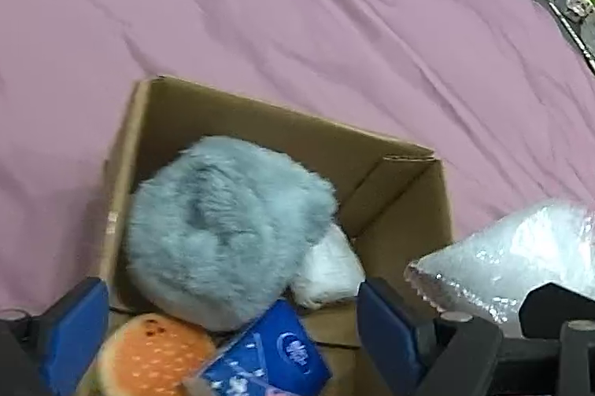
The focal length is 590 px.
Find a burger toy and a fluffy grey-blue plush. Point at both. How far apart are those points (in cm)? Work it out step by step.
Burger toy: pixel (150, 364), depth ≈ 23.9 cm
Fluffy grey-blue plush: pixel (225, 230), depth ≈ 24.1 cm
Difference in the image plane ≈ 6.7 cm
Depth difference = 24.1 - 23.9 = 0.2 cm
Distance = √(difference in the image plane² + depth difference²) = √(6.7² + 0.2²) = 6.7 cm
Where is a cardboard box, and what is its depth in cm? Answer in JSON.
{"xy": [406, 191], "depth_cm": 29.6}
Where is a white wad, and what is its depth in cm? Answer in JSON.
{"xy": [327, 269], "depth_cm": 29.2}
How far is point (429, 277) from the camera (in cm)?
17.0
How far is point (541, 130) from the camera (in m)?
0.494
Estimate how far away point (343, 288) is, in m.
0.292
